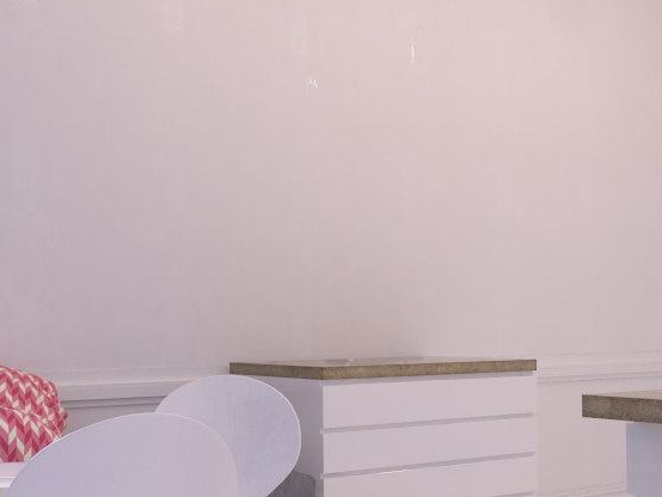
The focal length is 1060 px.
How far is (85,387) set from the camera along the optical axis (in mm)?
3848

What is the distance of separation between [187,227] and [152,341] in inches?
18.4

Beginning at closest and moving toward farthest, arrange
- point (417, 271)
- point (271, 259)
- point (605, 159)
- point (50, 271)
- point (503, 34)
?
point (50, 271)
point (271, 259)
point (417, 271)
point (503, 34)
point (605, 159)

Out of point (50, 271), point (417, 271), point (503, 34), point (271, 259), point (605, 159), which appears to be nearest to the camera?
point (50, 271)

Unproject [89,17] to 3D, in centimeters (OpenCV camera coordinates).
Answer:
(-90, -86, 398)

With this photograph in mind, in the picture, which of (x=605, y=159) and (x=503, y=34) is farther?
(x=605, y=159)

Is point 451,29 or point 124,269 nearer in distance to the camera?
point 124,269

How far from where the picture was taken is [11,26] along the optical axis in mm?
3808

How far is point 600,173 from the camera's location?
5.54 meters

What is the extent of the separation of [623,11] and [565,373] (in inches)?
77.8

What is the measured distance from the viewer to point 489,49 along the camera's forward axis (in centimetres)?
514

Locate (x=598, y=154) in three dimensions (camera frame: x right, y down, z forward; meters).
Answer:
(1.39, -0.49, 5.54)

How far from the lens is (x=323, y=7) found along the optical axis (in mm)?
4593

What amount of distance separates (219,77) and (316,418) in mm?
1473

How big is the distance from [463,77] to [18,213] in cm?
224

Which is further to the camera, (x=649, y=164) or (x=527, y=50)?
(x=649, y=164)

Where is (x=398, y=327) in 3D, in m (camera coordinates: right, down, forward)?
(0.30, 0.36, 4.72)

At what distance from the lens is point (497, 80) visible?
16.9 ft

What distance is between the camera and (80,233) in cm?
390

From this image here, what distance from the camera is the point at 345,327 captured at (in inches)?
179

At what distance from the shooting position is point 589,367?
17.6ft

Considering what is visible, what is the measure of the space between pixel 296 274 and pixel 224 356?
19.1 inches

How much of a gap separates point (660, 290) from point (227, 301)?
2684mm
